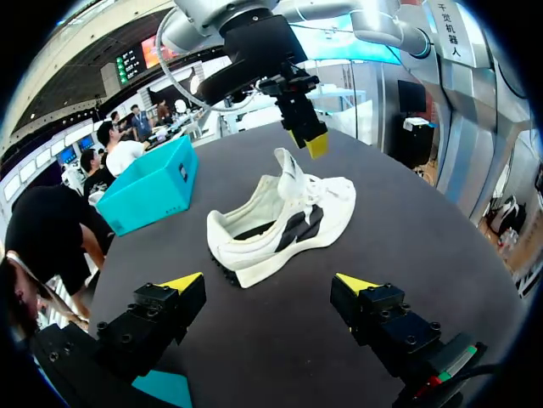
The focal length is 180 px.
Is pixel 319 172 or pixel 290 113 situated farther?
pixel 319 172

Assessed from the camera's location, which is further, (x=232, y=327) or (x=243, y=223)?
(x=243, y=223)

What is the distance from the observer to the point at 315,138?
0.642ft

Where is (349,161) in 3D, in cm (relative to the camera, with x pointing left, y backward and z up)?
(-24.2, -49.3, 13.9)

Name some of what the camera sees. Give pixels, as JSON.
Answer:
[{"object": "raised tongue", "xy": [290, 173]}]

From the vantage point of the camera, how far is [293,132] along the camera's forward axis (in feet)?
0.708

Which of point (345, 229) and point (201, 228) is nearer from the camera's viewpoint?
point (345, 229)

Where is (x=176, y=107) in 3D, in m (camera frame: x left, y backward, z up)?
(3.208, -4.832, 3.434)

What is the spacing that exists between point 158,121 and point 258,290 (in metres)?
3.821

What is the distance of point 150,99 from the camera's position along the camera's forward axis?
483.4cm

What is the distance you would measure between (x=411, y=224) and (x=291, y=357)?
0.320 metres

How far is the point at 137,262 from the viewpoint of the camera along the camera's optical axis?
1.122 feet

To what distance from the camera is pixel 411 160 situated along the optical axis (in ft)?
5.220

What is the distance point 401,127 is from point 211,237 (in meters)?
2.200

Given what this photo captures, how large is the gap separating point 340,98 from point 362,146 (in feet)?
8.913

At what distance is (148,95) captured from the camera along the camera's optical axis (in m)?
4.757

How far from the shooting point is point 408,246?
0.810 feet

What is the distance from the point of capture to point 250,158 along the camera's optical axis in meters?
0.637
